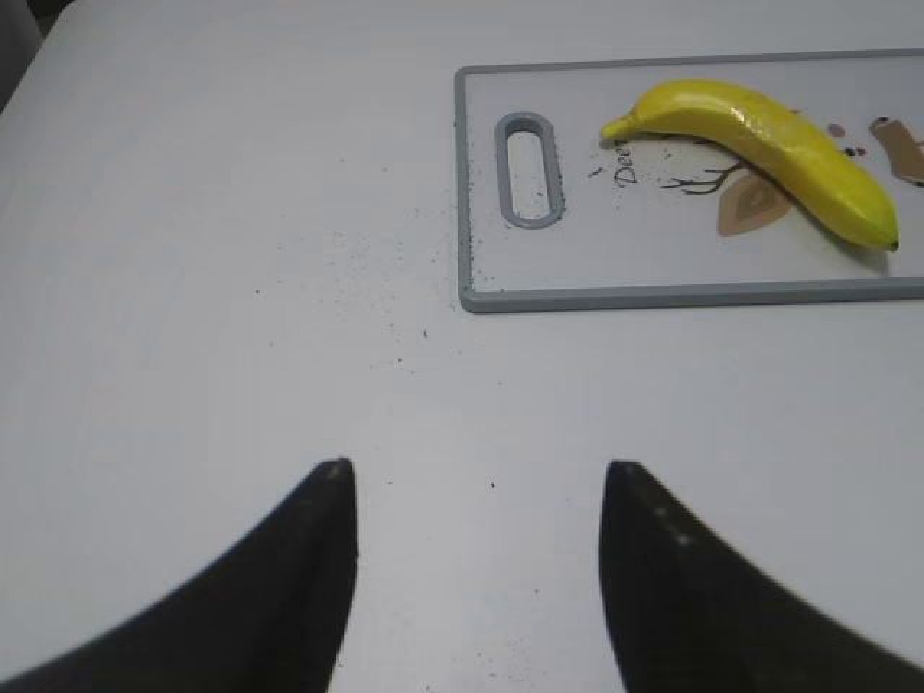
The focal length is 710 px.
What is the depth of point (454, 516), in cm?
34.1
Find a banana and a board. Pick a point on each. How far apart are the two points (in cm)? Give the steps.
Banana: at (764, 136), depth ≈ 43.7 cm
Board: at (477, 189), depth ≈ 46.9 cm
Offset in the image plane ≈ 17.7 cm
Depth offset = 46.9 - 43.7 = 3.2 cm
Total distance = √(offset in the image plane² + depth offset²) = √(17.7² + 3.2²) = 18.0 cm
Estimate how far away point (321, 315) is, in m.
0.42
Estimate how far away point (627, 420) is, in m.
0.36
